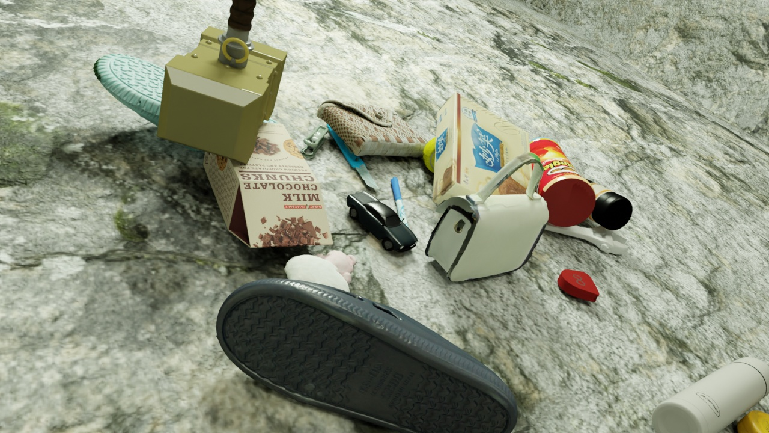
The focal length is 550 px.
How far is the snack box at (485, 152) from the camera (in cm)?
85.6
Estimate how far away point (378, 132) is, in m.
0.901
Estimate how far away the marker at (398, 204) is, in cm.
79.1
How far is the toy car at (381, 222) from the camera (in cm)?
72.3
